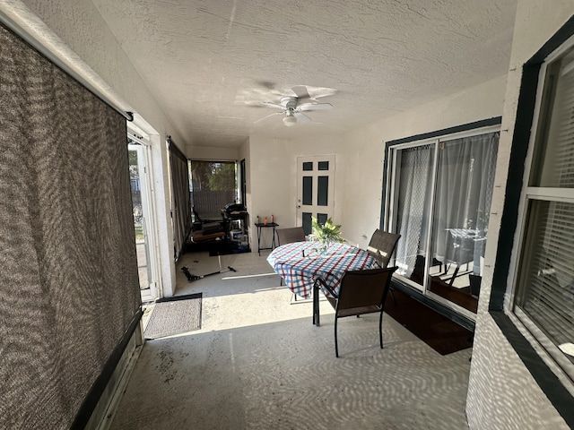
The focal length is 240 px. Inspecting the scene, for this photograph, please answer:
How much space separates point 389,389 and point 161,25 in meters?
2.84

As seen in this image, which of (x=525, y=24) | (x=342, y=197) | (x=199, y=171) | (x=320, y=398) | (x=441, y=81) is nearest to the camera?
(x=525, y=24)

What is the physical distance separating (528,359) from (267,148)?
14.8ft

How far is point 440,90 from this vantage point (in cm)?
236

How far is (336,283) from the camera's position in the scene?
84.0 inches

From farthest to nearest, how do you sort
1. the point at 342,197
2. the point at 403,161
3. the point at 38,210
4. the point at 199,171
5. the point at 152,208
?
the point at 199,171, the point at 342,197, the point at 403,161, the point at 152,208, the point at 38,210

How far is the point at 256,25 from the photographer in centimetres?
141

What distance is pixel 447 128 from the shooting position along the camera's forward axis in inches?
101

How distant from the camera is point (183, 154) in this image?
5203 millimetres

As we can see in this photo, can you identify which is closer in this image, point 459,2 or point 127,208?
point 459,2

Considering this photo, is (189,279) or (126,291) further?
(189,279)

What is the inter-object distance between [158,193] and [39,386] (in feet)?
7.20

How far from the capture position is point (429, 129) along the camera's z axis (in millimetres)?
2785

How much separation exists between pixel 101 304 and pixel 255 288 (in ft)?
6.83

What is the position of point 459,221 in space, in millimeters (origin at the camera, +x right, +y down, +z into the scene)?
(1883, 73, 2574)

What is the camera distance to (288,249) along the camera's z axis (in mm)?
2814

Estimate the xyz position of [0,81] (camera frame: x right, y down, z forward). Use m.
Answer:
(-0.88, -0.41, 0.73)

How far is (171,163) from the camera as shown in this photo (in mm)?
3619

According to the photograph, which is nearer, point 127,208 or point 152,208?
point 127,208

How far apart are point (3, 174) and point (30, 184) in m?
0.12

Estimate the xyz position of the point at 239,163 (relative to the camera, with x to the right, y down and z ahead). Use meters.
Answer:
(-1.40, -1.50, 6.88)

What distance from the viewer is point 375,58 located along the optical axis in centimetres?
178

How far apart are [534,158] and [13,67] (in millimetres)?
2127
